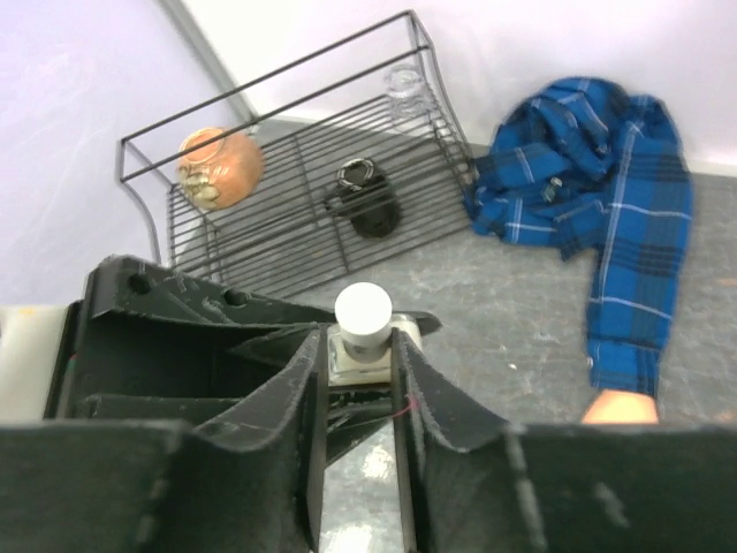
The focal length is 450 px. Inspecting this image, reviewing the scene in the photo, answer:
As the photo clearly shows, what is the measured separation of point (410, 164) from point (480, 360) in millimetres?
349

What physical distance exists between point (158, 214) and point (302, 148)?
0.984 feet

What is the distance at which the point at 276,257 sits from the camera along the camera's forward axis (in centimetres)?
76.5

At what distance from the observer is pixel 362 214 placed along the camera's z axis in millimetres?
670

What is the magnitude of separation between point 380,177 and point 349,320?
53.2 cm

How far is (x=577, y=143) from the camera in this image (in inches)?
22.24

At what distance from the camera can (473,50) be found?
640mm

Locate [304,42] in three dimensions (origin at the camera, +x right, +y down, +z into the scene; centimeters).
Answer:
(-10.3, -39.2, 74.6)

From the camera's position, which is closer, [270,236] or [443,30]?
[443,30]

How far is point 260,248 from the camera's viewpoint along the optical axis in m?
0.784

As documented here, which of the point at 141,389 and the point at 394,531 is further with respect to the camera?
the point at 394,531

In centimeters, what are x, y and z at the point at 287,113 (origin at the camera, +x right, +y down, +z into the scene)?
(-16.3, -33.8, 92.5)

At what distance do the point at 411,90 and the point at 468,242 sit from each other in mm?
235

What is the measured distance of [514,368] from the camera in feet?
1.909

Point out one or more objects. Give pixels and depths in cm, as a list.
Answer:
- white cap (364, 309): 13.1 cm

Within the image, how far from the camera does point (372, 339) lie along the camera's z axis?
0.434 feet

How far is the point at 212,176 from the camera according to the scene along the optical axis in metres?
0.616

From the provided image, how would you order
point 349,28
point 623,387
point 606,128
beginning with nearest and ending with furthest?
point 623,387
point 606,128
point 349,28
